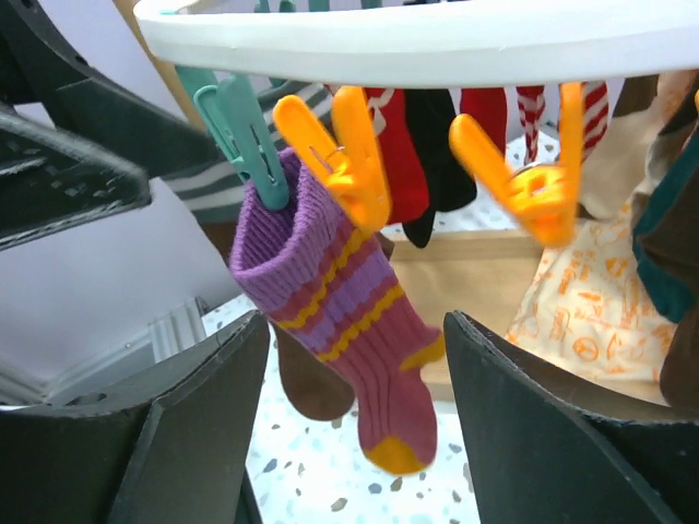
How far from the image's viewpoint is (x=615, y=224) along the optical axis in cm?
56.4

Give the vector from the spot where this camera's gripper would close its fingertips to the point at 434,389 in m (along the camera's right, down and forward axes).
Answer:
(0.093, 0.128, 0.370)

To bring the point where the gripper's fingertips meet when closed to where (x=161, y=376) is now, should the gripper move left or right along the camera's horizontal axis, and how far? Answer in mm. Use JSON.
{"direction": "left", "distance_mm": 39}

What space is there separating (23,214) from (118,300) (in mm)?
609

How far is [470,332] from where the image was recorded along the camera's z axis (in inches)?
4.67

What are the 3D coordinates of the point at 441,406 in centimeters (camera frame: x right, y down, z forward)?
(10.4, 17.1, 53.3)

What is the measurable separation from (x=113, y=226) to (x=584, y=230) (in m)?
0.657

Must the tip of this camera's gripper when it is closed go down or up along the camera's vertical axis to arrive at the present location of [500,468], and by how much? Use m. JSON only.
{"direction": "down", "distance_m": 0.025}

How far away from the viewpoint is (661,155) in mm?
410

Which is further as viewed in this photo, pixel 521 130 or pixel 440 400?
pixel 521 130

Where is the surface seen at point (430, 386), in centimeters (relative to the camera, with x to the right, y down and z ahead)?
(8.7, 14.2, 51.6)

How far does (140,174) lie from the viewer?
0.148 meters

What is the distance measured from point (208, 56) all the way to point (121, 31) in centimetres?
45.4

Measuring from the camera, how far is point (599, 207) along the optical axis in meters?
0.555

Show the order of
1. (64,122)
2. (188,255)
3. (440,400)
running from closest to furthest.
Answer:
(64,122) → (440,400) → (188,255)

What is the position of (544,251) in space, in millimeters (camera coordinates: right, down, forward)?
(258, -24, 594)

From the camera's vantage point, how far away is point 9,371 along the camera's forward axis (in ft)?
2.170

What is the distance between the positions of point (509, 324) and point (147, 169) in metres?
0.483

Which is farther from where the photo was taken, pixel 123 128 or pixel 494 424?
pixel 123 128

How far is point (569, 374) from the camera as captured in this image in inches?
3.45

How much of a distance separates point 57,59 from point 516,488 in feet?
0.827

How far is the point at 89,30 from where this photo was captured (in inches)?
18.66

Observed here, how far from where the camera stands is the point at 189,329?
716mm

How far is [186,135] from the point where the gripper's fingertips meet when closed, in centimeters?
13.7

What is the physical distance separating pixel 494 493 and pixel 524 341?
476 millimetres

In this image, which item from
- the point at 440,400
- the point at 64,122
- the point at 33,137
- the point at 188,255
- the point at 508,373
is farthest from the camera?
the point at 188,255
